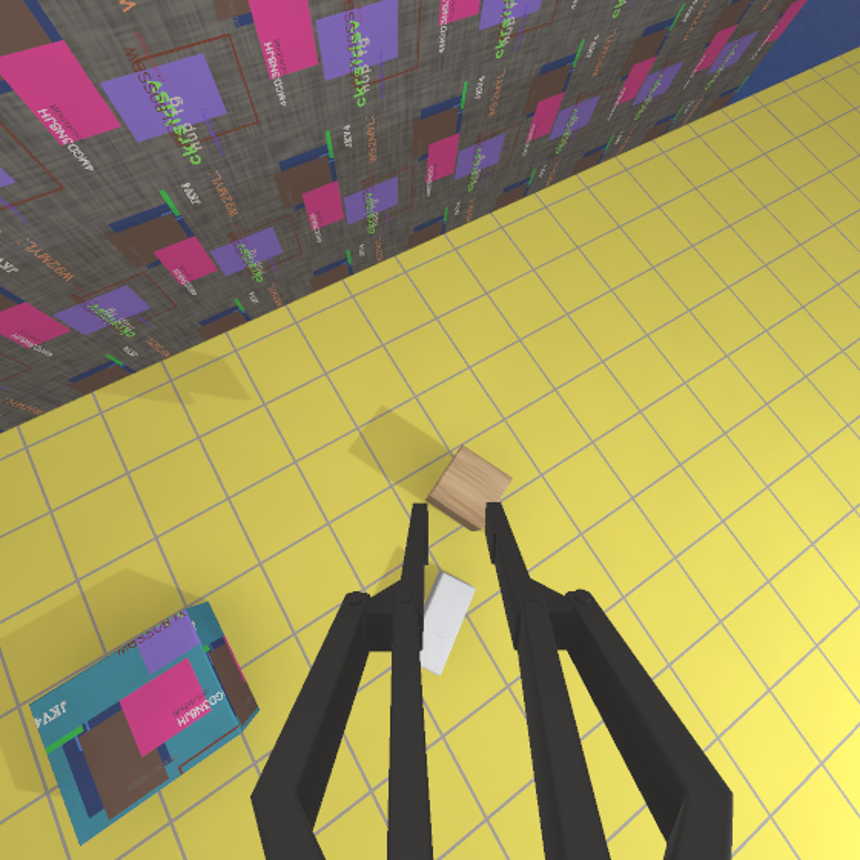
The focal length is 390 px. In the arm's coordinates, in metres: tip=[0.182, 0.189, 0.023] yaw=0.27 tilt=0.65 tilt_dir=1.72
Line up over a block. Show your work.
Block: pixel (469, 489)
Where the gripper would land if it went straight down: (436, 523)
Error right in the image ≈ 0.017 m
Error up in the image ≈ 0.019 m
Image right, in the arm's axes = (cos(yaw), sin(yaw)) = (cos(0.27), sin(0.27)) = (0.964, 0.267)
Image up, in the arm's axes = (-sin(yaw), cos(yaw)) = (-0.267, 0.964)
Move = error right × image right + error up × image up = 0.017 × (0.964, 0.267) + 0.019 × (-0.267, 0.964) = (0.011, 0.023) m
New position = tip + move = (0.182, 0.189) + (0.011, 0.023) = (0.193, 0.212) m
Distance to move = √(0.011² + 0.023²) = 0.025 m
Already lined up (within 0.02 m)? 0.025 ≥ 0.02, so no
